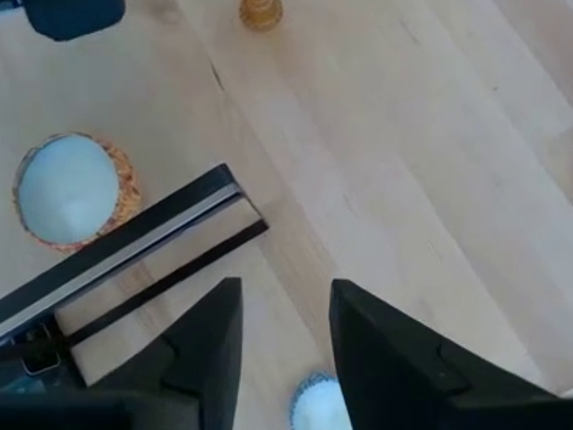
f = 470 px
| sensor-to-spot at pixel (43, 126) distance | 41.9 centimeters |
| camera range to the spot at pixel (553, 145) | 39.9 centimeters |
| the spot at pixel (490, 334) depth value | 38.0 centimeters |
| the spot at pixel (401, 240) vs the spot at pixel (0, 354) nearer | the spot at pixel (0, 354) |
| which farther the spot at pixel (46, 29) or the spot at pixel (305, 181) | the spot at pixel (305, 181) |
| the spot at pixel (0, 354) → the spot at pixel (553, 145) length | 45.4 centimeters |
